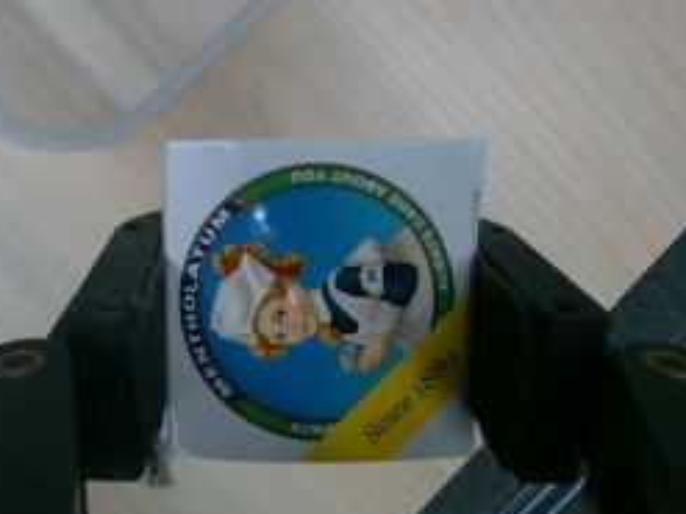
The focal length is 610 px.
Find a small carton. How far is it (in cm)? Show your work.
Position in the image: (320, 229)
Edges: (324, 143), (324, 459)
Apparent span = 459 - 143 = 316 px
True span ≈ 4.7 cm
Depth = focal length × true span / apparent span = 610 × 4.7 / 316 = 9.1 cm
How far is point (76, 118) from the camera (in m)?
0.26
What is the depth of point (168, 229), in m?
0.09
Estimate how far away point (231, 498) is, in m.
0.28
